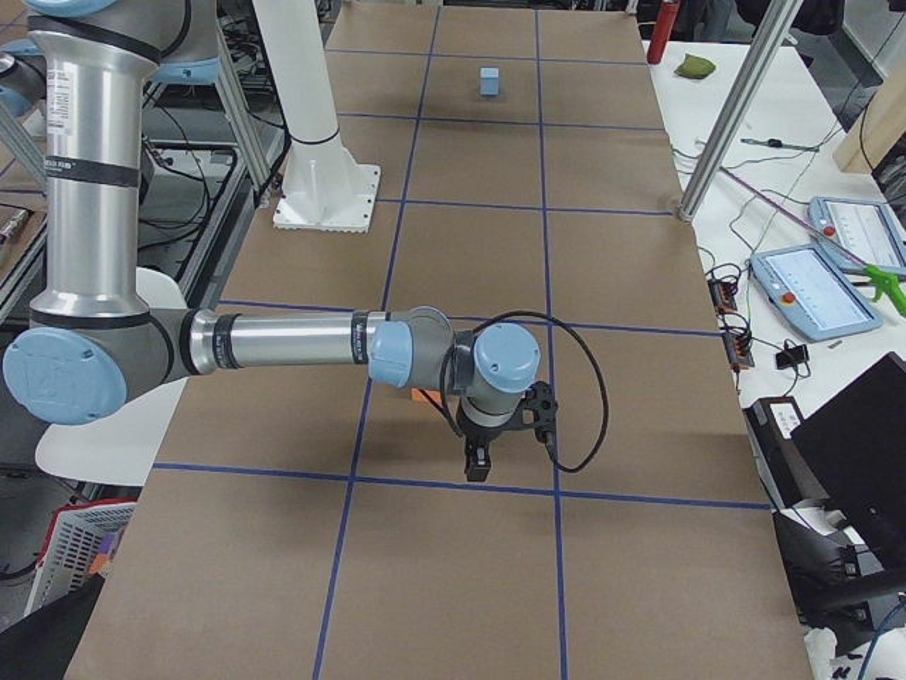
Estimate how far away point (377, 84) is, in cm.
183.3
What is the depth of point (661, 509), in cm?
98.8
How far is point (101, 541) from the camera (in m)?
1.68
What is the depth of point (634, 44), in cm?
200.8
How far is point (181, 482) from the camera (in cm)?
101.5
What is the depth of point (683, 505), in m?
0.99
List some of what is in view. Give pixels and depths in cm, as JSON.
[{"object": "green plastic grabber tool", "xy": [882, 279], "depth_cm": 132.9}, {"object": "white labelled black box", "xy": [772, 424], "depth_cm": 113.2}, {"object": "white perforated basket", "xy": [77, 531], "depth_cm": 164.2}, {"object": "green bean bag", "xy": [694, 67], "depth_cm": 203.6}, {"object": "black laptop", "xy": [854, 445], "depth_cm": 86.7}, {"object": "aluminium frame post", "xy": [742, 111], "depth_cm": 114.6}]
